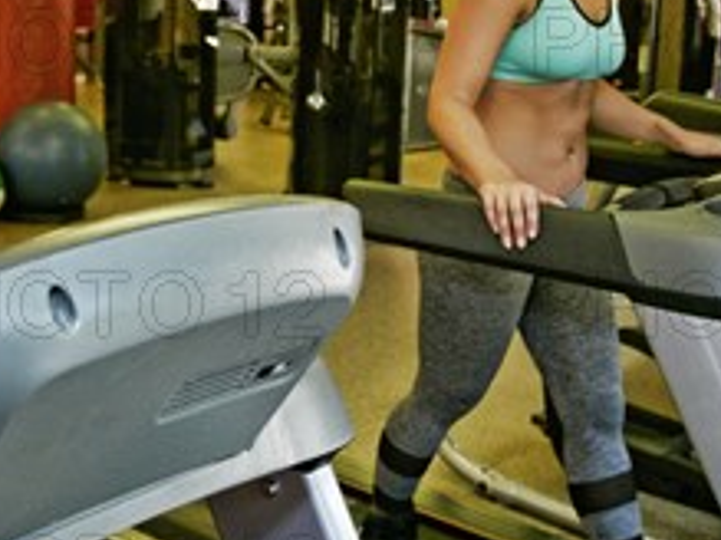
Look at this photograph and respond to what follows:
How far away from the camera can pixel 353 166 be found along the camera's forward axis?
6.01 meters

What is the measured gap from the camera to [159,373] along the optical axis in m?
0.75

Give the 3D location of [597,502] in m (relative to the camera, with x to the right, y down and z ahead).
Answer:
(0.39, 0.39, 2.26)

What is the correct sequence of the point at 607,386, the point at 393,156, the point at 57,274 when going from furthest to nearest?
1. the point at 393,156
2. the point at 607,386
3. the point at 57,274

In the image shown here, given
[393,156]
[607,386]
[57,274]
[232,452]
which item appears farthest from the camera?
[393,156]

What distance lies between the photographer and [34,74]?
6.65 m

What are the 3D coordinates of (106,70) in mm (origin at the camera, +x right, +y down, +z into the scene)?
(-1448, -1135, 6992)

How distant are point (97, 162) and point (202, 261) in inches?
212

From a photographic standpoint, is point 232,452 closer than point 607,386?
Yes

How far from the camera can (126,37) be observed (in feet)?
22.3

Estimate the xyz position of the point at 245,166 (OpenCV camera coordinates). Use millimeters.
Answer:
(-708, -635, 7633)

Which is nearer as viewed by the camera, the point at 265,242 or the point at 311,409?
the point at 265,242

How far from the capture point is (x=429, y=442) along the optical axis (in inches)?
94.6

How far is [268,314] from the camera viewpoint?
775 millimetres

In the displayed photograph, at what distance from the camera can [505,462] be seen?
3428 mm

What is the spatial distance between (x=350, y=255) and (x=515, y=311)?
4.58 feet

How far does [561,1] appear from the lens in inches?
84.0

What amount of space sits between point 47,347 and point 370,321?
3.95 meters

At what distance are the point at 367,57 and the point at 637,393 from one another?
2.58 m

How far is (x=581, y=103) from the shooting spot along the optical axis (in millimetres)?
2295

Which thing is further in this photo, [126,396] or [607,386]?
[607,386]

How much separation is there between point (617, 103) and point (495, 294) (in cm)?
56

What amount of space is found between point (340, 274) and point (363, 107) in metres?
5.25
